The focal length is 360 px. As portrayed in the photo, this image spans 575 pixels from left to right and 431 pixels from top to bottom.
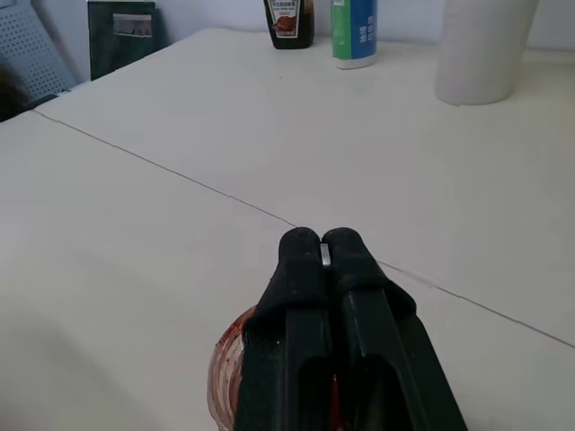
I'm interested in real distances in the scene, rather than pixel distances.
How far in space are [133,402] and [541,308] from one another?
0.740 ft

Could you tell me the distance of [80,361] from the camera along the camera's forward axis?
0.21 metres

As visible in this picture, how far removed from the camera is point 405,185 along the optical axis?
28.3cm

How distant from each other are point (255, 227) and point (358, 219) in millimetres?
77

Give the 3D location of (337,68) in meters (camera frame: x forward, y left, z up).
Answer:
(0.474, -0.073, 0.199)

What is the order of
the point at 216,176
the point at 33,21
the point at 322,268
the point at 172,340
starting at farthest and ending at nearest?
the point at 33,21 > the point at 216,176 > the point at 172,340 > the point at 322,268

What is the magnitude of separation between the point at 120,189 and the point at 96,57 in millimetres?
792

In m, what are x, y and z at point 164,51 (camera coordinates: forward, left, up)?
(0.652, 0.218, 0.306)

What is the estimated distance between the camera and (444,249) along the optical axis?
23.2 centimetres

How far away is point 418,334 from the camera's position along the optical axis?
0.06 m

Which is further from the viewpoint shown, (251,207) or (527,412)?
(251,207)

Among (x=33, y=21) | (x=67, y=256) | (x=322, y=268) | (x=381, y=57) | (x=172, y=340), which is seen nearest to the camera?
(x=322, y=268)

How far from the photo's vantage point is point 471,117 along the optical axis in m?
0.34

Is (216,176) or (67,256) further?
(216,176)

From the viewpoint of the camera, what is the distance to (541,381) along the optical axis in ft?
0.55

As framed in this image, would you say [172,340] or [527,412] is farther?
[172,340]

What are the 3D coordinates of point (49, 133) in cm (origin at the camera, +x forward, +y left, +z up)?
(46.6, 30.9, 11.1)

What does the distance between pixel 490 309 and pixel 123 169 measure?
34.2 cm

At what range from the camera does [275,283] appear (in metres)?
0.07

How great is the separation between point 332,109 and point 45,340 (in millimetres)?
332

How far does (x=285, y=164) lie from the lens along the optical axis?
327mm

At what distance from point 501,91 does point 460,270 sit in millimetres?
230

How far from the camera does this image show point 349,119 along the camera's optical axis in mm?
371
